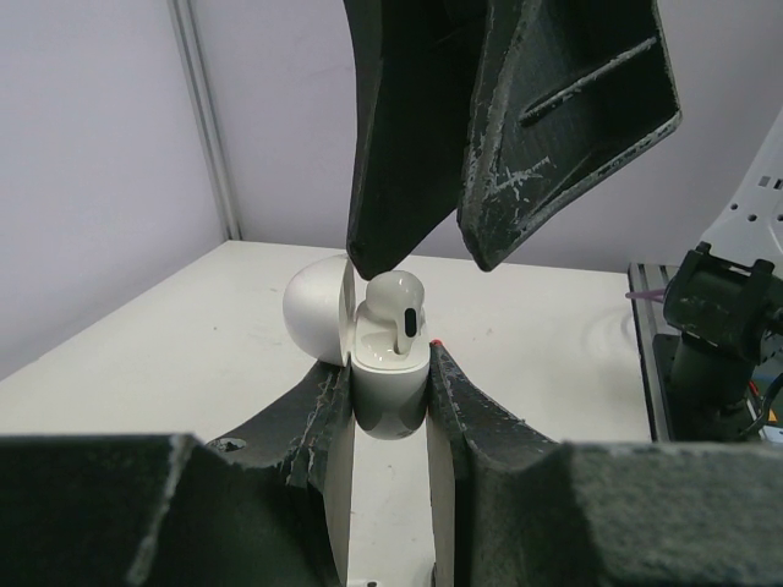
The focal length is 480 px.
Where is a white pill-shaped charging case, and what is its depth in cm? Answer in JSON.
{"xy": [338, 333], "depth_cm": 11.3}
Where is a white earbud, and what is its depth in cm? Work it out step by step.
Pixel: (395, 292)
Opposite edges: (370, 312), (421, 312)
Span in the image = 421 - 370 = 51 px
True span ≈ 1.4 cm
Distance from the camera = focal length · true span / span in the image = 480 · 1.4 / 51 = 13.2 cm
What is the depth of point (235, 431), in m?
0.083
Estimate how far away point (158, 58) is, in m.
0.752
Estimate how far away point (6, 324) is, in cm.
58.1
